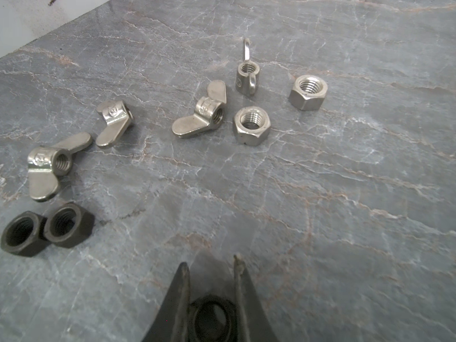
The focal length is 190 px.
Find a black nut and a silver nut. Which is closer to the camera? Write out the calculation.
Black nut: at (79, 225), depth ≈ 10.6 cm
Silver nut: at (250, 121), depth ≈ 13.7 cm
Depths: 10.6 < 13.7
Closer: black nut
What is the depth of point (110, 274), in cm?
10.4
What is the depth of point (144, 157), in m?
0.14
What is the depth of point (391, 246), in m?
0.10
